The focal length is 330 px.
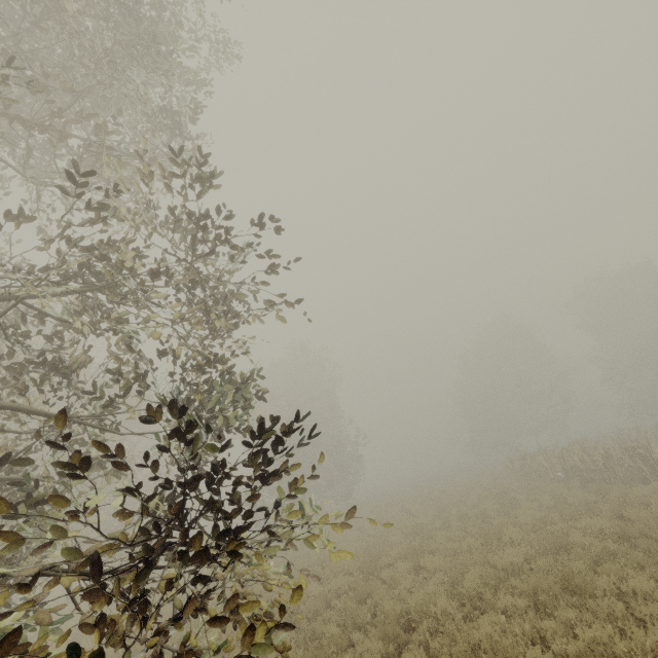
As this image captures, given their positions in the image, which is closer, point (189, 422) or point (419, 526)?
point (189, 422)

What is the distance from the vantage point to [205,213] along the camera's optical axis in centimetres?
451

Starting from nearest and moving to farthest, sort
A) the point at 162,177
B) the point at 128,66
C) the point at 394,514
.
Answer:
the point at 162,177
the point at 128,66
the point at 394,514

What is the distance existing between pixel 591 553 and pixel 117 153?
13.3 meters

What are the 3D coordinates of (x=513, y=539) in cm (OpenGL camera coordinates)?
(568, -648, -1013)

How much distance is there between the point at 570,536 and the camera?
9648 mm

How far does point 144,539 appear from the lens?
3059mm

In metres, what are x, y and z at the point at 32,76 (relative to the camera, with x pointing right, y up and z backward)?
(-5.31, 4.52, -5.89)

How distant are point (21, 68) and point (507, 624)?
11.2m

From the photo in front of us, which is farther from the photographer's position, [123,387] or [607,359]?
[607,359]

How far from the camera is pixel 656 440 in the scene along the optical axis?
78.9 feet

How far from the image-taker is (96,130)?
252 inches

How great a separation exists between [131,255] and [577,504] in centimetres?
1642

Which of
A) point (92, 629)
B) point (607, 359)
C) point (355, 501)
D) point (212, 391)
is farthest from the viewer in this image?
point (607, 359)

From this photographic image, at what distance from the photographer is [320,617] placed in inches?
323

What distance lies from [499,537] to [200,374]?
11.0 meters

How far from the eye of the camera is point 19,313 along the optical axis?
7754mm

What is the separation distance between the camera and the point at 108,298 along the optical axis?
4.82 m

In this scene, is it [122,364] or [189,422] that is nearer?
[189,422]
